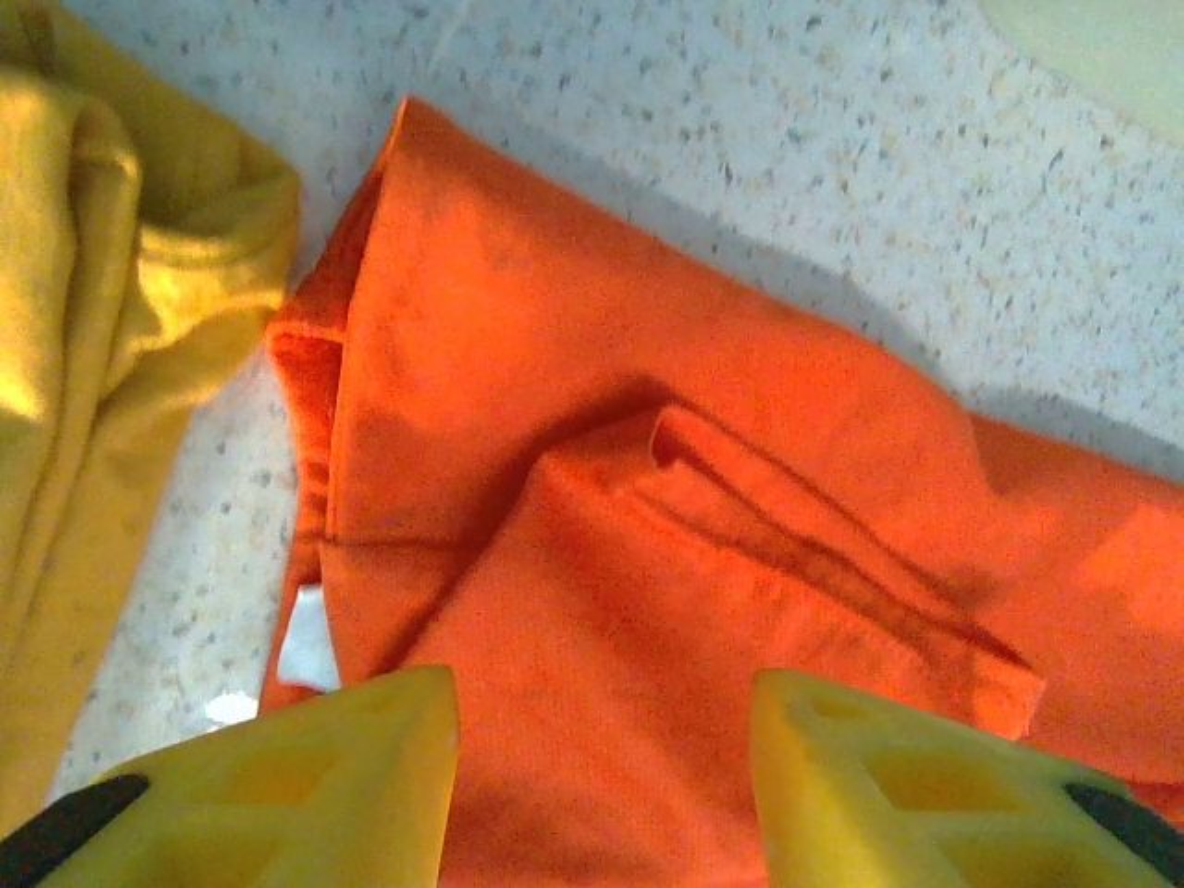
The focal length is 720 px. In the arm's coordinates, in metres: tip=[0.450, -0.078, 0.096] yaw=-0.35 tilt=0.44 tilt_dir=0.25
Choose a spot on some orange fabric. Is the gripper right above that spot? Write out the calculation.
Orange fabric: at (611, 481)
Going straight down, the gripper lands at: (478, 519)
Gap right in the picture ≈ 0.029 m
Gap up in the picture ≈ 0.008 m
Picture right, in the arm's axes = (cos(yaw), sin(yaw)) = (cos(-0.35), sin(-0.35)) = (0.939, -0.343)
Picture up, in the arm's axes = (-sin(yaw), cos(yaw)) = (0.343, 0.939)
Move = gap right × picture right + gap up × picture up = 0.029 × (0.939, -0.343) + 0.008 × (0.343, 0.939) = (0.030, -0.002) m
New position = tip + move = (0.450, -0.078) + (0.030, -0.002) = (0.480, -0.080) m
Distance to move = √(0.030² + (-0.002)²) = 0.030 m
Lined up (within 0.02 m)? 0.030 ≥ 0.02, so no
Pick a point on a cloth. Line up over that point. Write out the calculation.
Cloth: at (150, 226)
Going straight down, the gripper lands at: (478, 519)
Gap right in the picture ≈ -0.056 m
Gap up in the picture ≈ 0.063 m
Picture right, in the arm's axes = (cos(yaw), sin(yaw)) = (cos(-0.35), sin(-0.35)) = (0.939, -0.343)
Picture up, in the arm's axes = (-sin(yaw), cos(yaw)) = (0.343, 0.939)
Move = gap right × picture right + gap up × picture up = -0.056 × (0.939, -0.343) + 0.063 × (0.343, 0.939) = (-0.031, 0.078) m
New position = tip + move = (0.450, -0.078) + (-0.031, 0.078) = (0.419, 0.000) m
Distance to move = √((-0.031)² + 0.078²) = 0.084 m
Lined up before moving (within 0.02 m)? 0.084 ≥ 0.02, so no
